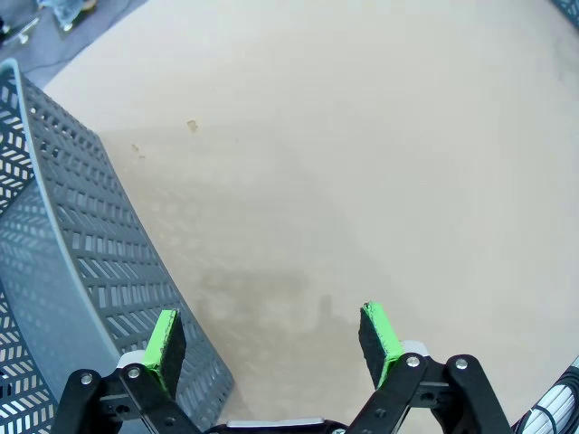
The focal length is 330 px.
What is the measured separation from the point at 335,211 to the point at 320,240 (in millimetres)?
26

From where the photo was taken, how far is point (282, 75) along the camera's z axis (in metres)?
0.268

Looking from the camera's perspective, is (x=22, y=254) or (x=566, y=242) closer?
(x=566, y=242)

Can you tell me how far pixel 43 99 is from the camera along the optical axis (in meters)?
0.178

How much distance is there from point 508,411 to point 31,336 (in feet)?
1.578

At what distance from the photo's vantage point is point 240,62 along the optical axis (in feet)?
0.895

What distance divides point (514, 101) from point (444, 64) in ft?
0.263

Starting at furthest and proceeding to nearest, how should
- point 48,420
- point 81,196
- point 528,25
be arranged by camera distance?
point 528,25
point 48,420
point 81,196

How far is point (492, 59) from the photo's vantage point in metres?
0.255

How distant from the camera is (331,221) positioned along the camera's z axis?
25.0 centimetres

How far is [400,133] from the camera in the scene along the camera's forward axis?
0.832ft

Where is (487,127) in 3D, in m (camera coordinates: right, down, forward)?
(0.183, -0.086, 0.248)

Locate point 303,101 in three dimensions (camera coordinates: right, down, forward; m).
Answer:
(0.017, -0.102, 0.263)

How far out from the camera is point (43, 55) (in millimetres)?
1347

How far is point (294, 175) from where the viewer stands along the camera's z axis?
0.257m

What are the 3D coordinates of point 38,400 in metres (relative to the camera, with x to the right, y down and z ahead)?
(-0.245, 0.177, 0.226)

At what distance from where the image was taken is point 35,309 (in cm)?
26.0

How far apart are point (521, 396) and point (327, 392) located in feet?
0.627

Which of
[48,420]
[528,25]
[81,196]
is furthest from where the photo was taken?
[528,25]

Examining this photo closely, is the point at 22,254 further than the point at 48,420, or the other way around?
the point at 22,254

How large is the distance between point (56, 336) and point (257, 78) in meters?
0.313

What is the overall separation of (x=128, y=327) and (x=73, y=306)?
0.535 feet

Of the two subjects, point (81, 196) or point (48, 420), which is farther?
point (48, 420)
